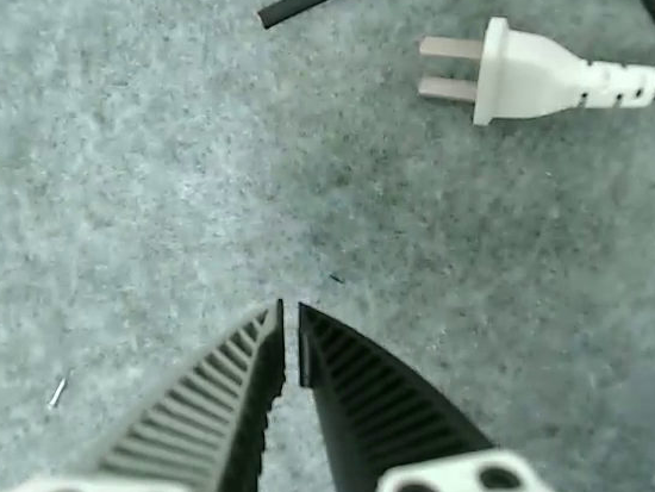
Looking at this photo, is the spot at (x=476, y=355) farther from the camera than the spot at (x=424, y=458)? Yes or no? yes
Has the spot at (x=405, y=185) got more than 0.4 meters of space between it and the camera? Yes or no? no
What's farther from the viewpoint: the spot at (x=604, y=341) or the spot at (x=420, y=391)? spot at (x=604, y=341)
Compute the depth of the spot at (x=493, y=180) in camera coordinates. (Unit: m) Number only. 0.14
